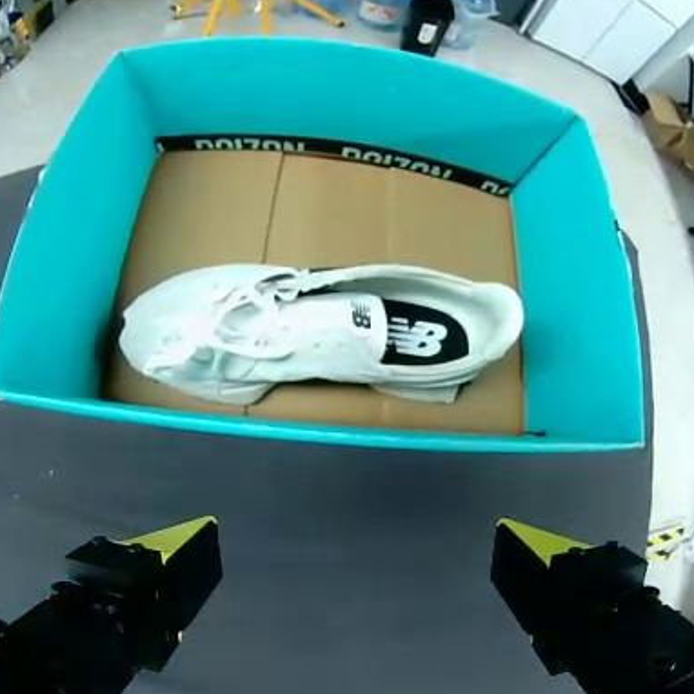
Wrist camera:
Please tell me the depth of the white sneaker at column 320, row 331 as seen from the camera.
I'd say 236mm.
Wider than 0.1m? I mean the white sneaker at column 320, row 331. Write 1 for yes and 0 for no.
0
